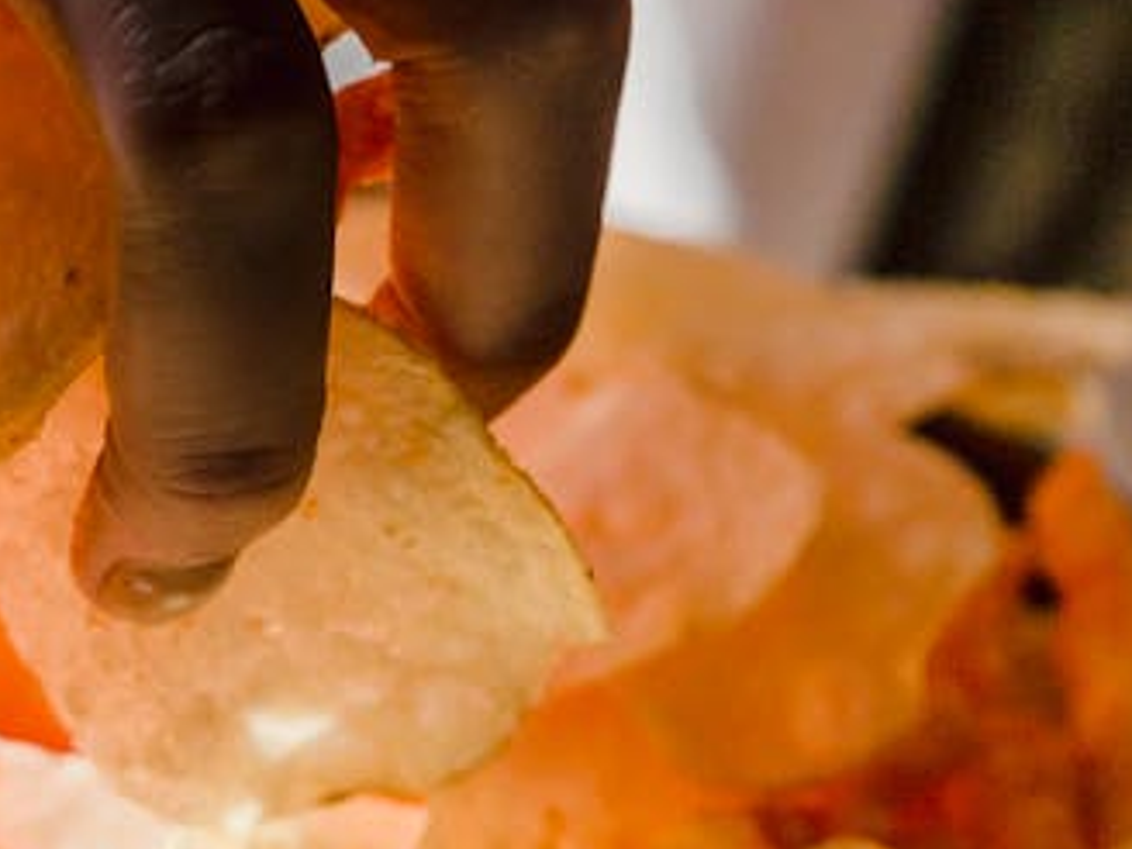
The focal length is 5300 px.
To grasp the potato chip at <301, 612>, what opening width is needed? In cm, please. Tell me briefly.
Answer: To fit around the potato chip at <301, 612>, the fingers should spread 4.8 cm.
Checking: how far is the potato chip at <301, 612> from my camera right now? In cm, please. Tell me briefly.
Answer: The potato chip at <301, 612> is at a depth of 44.7 cm.
